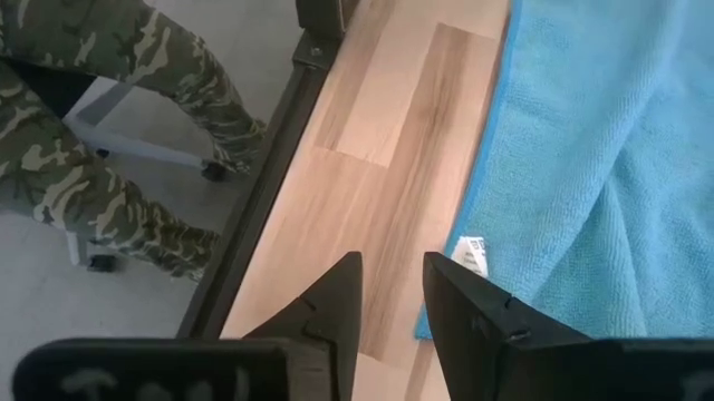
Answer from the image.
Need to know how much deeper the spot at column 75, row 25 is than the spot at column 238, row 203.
0.272m
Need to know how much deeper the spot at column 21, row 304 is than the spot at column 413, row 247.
0.702m
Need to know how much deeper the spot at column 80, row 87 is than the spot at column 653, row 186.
0.373m
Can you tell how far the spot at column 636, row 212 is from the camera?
0.208m
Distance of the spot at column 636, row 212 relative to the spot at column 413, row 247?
0.133m
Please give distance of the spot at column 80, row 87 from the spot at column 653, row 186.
0.753m
